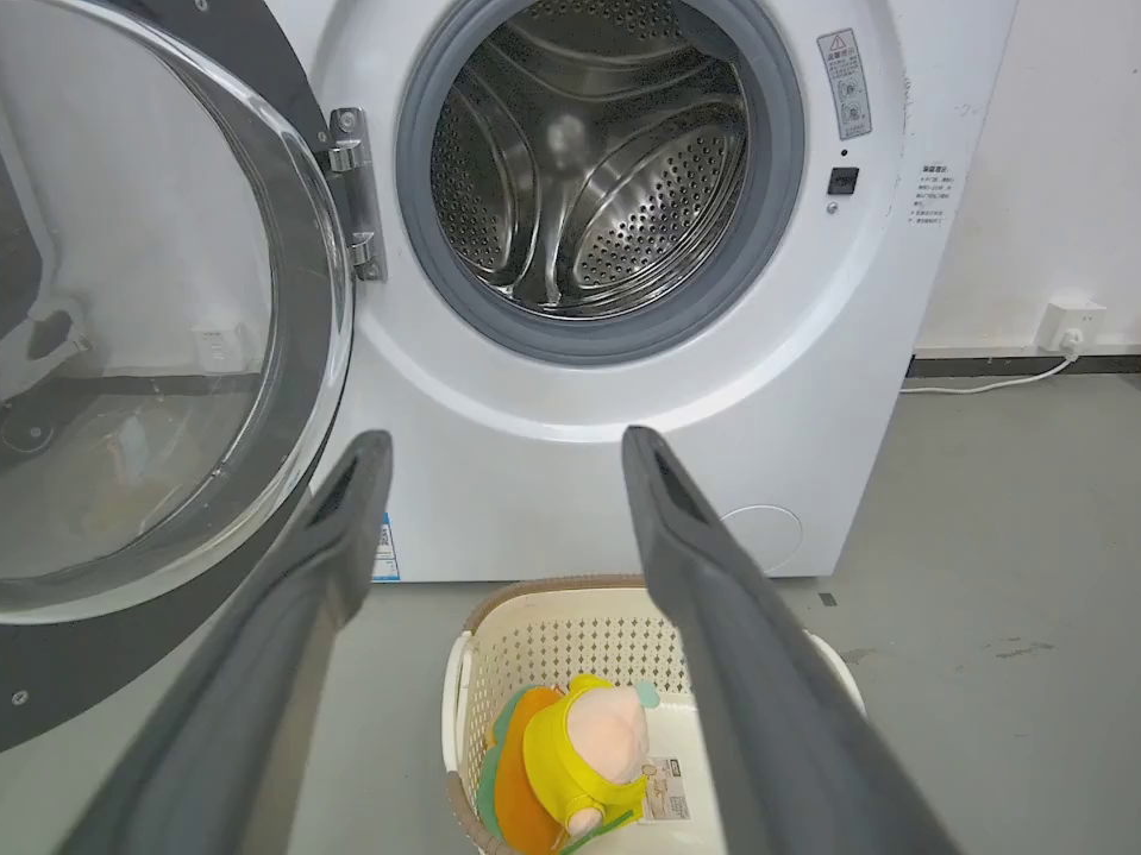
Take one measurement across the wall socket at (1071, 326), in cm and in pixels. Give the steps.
Physical span ≈ 10.9 cm
Opposite edges: (1042, 317), (1096, 335)
Span in pixels = √((1096 - 1042)² + (335 - 317)²) = 57 px
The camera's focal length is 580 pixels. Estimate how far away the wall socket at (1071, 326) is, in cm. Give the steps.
Distance = focal length × physical span / span in pixels = 580 × 10.9 / 57 = 110.9 cm
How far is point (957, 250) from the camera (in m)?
1.012
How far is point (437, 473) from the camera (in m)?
0.619
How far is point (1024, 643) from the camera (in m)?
0.633
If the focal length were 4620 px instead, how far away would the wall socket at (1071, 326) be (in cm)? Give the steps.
Distance = focal length × physical span / span in pixels = 4620 × 10.9 / 57 = 883.5 cm
